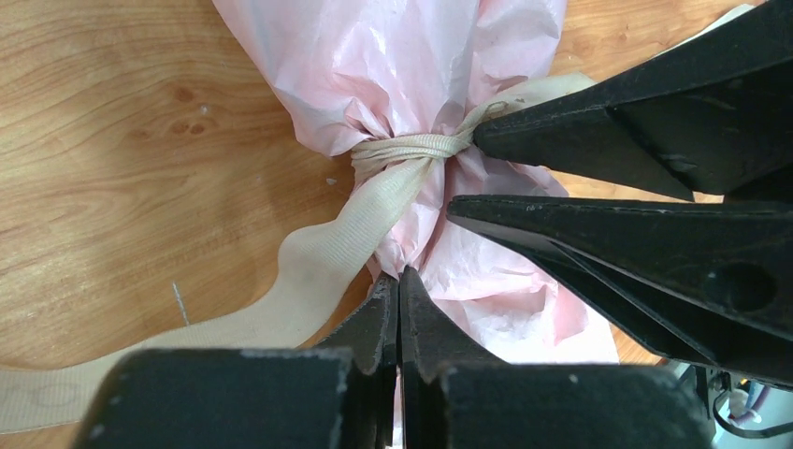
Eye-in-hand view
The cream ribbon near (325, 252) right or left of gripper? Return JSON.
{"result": "left"}
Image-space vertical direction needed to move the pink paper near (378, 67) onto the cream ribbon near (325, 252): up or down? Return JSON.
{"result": "down"}
